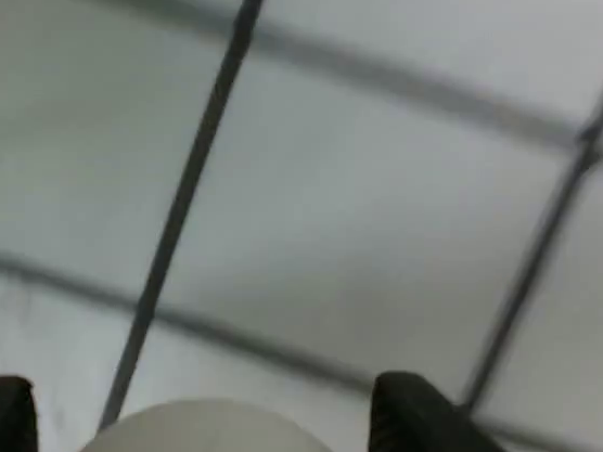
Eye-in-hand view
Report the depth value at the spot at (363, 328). 12.5 centimeters
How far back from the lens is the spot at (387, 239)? 12.2 centimeters
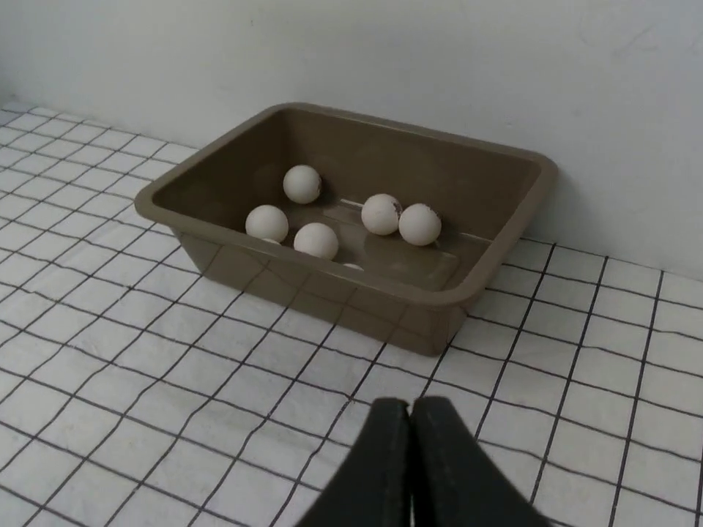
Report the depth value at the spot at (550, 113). 56.7 centimeters
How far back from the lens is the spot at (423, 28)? 58.5 centimeters
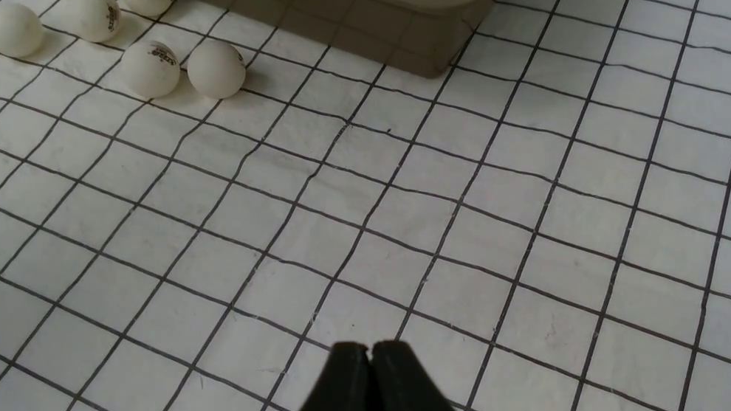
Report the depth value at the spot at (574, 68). 49.5 centimeters
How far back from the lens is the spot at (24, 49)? 53.2 centimeters
